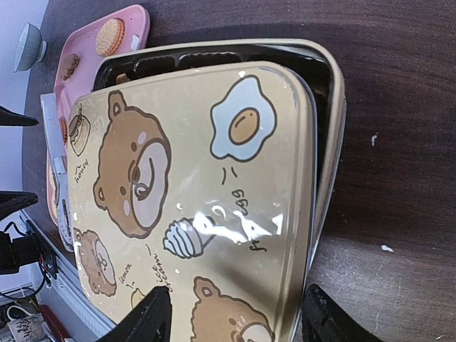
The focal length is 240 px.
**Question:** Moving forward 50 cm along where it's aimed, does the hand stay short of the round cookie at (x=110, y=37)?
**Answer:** No.

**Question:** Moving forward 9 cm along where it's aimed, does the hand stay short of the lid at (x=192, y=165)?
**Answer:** No.

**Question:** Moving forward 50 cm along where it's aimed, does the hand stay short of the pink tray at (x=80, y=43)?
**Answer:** No.

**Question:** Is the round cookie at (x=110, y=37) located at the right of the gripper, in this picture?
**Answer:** No.

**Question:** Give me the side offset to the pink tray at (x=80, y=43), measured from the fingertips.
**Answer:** Left by 23.3 cm.

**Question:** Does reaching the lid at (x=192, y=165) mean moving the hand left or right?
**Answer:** Left.

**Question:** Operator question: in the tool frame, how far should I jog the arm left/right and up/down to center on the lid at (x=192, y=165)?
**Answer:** Left by 1.9 cm, then up by 4.5 cm.

